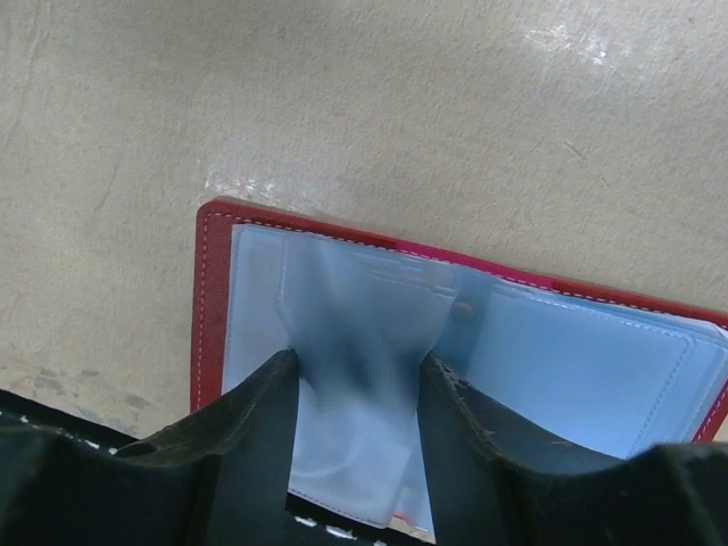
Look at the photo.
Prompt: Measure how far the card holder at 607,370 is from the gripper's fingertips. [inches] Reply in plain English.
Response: I estimate 3 inches.

